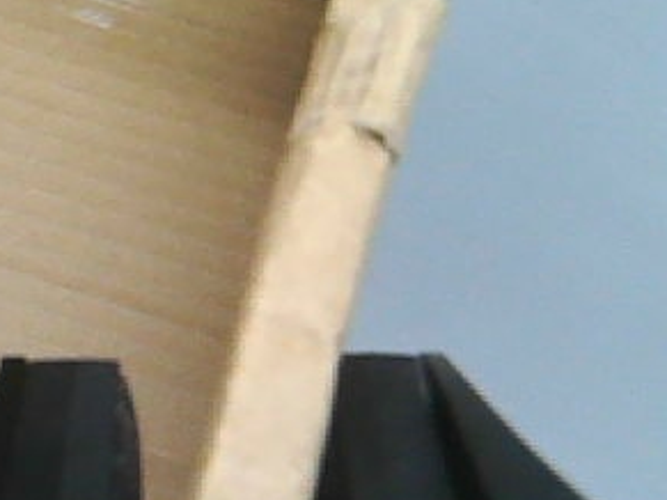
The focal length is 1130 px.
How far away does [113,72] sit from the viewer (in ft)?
1.037

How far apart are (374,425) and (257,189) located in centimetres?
24.0

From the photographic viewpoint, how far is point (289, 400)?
9.7 centimetres

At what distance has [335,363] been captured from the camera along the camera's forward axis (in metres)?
0.101

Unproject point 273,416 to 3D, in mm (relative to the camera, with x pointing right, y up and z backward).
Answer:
(-5, -14, -96)

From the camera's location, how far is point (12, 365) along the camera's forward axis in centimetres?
10.4

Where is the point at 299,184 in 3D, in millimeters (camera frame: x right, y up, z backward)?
(-3, 6, -108)

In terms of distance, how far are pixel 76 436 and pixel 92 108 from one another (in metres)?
0.231

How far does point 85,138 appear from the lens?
0.310 meters

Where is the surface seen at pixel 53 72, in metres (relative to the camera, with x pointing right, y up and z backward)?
(-0.080, 0.050, -0.314)

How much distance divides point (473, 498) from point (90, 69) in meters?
0.249

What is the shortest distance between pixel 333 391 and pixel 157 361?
0.666 ft

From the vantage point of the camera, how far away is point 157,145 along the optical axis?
314 millimetres

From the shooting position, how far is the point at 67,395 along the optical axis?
0.324 feet

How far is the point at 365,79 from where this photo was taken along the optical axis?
11.0cm

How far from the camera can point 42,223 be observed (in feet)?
0.970

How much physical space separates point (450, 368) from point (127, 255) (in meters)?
0.198
